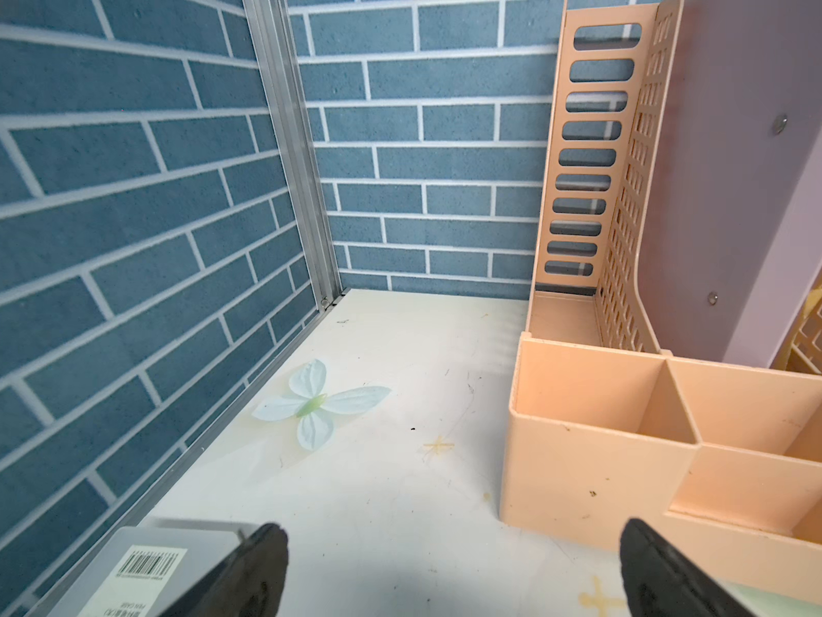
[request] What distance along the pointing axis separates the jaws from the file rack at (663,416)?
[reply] 8.4 cm
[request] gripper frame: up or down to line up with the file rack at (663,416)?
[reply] Down
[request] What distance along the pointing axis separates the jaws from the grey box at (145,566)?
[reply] 4.8 cm
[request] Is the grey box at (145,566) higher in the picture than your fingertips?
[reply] No
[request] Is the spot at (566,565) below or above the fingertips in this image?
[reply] Below
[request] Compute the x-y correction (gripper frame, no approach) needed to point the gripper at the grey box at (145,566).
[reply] Left: 16.2 cm, then down: 9.8 cm
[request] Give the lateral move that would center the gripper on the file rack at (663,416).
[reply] Right: 11.4 cm
